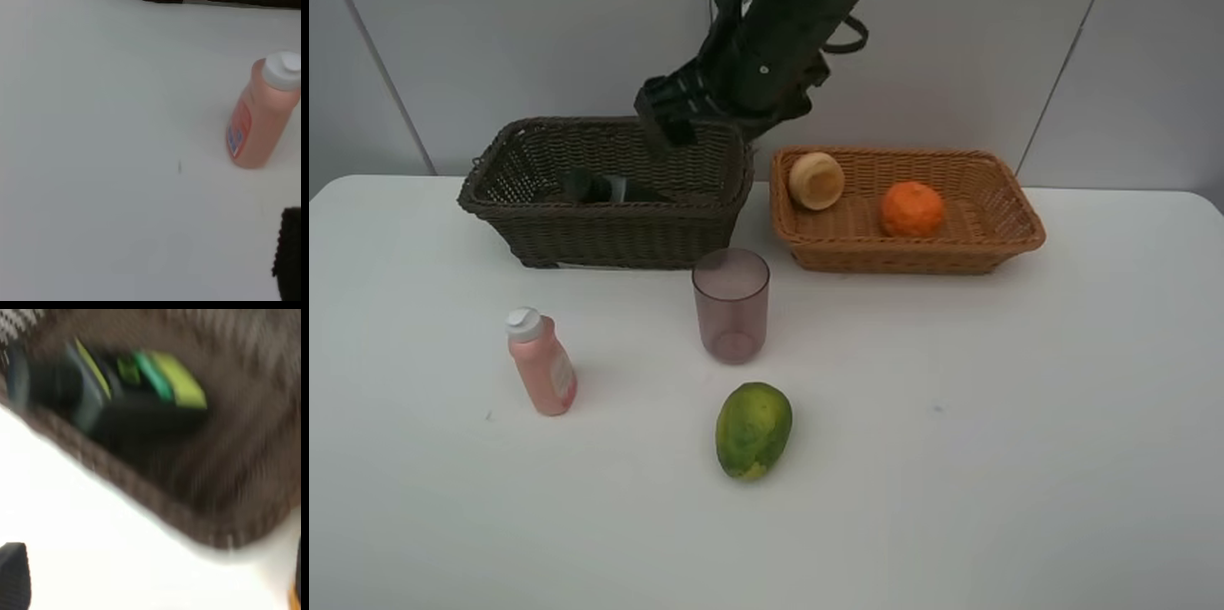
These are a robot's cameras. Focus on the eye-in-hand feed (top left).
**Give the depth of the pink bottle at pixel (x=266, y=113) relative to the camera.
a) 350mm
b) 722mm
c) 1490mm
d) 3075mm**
a)

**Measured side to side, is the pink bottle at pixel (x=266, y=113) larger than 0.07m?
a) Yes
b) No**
b)

